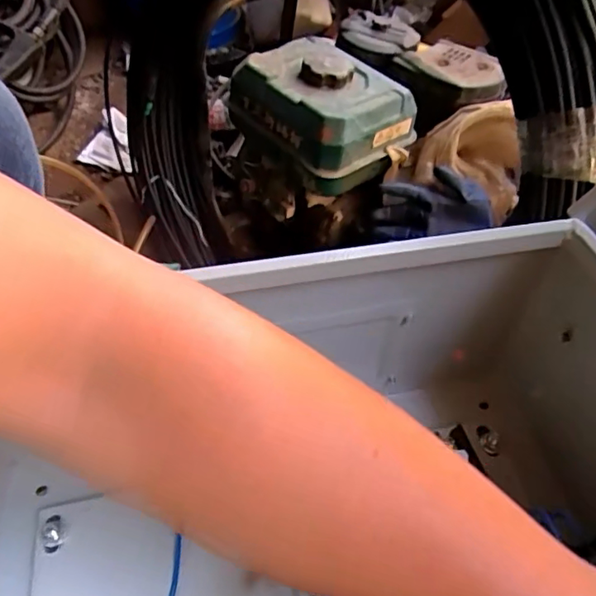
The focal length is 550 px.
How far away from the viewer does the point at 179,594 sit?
1.195 ft

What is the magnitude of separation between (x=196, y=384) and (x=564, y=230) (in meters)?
0.252

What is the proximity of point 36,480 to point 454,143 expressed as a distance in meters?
0.642

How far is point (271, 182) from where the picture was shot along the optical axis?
0.906m

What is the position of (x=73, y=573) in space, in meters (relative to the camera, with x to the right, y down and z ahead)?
(-0.147, 0.178, 0.372)

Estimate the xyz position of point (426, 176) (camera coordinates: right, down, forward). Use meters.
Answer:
(0.185, -0.175, 0.784)

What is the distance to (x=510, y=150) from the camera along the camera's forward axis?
2.626 ft

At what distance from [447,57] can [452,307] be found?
0.574 meters

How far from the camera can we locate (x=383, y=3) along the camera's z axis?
1266 millimetres

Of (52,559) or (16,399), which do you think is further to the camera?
(52,559)

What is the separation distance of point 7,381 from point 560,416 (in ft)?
1.432

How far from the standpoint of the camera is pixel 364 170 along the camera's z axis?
0.763 metres

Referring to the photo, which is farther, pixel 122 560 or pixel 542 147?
pixel 542 147

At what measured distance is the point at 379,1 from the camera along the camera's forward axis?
1261mm

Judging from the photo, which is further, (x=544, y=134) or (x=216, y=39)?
(x=216, y=39)

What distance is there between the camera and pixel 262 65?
0.774 m

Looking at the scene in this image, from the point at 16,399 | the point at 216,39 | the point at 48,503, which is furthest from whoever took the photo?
the point at 216,39

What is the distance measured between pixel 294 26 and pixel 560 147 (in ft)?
3.444

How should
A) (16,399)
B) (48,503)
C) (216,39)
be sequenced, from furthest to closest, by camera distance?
(216,39)
(48,503)
(16,399)

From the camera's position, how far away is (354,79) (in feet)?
2.475

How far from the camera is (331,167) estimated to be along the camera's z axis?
710 mm

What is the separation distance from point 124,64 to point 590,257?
4.211 feet

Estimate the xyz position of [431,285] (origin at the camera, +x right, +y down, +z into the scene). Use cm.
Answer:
(9.1, -0.9, 38.1)
